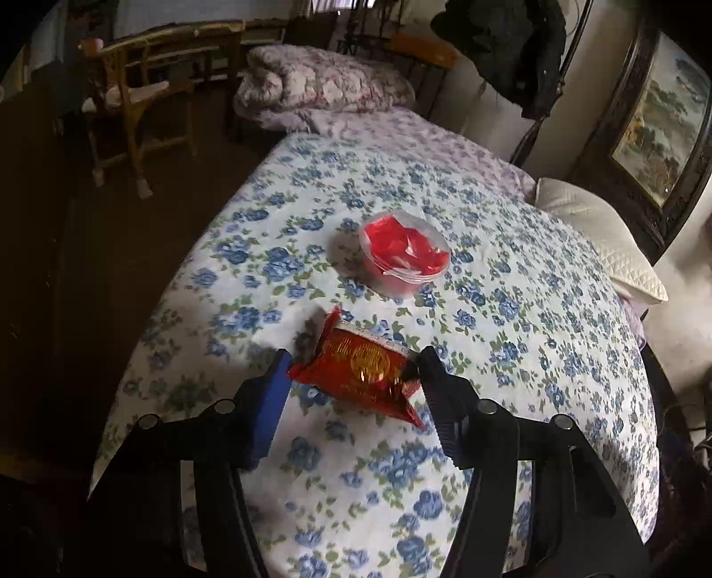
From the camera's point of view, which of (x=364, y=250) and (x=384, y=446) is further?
(x=364, y=250)

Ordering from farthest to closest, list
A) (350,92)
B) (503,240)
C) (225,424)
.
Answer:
(350,92) > (503,240) > (225,424)

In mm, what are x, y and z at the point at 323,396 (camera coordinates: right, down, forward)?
(-16, 53, 121)

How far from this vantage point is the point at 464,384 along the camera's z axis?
8.7cm

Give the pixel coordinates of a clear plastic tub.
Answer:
(405, 258)

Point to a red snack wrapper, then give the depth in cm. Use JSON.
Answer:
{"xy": [363, 371], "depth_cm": 11.2}

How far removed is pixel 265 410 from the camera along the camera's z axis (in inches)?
3.11

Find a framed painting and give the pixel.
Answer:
(659, 120)

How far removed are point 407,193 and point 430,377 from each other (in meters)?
0.200

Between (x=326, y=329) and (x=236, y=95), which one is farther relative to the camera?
(x=236, y=95)

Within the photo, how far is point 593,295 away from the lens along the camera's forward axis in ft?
0.777

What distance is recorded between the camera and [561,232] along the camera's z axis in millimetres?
317

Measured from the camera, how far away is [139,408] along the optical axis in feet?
0.295

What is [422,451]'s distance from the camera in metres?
0.112

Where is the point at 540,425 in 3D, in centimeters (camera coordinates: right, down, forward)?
(5.7, 4.4, 6.3)

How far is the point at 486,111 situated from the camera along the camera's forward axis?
3.766 ft

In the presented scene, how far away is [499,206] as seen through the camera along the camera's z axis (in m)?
0.298

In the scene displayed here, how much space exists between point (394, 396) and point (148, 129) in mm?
1867

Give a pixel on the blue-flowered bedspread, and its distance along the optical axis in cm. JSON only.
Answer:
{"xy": [512, 356], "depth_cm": 15.8}

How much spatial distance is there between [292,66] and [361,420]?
44.90 inches

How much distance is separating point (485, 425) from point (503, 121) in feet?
5.169
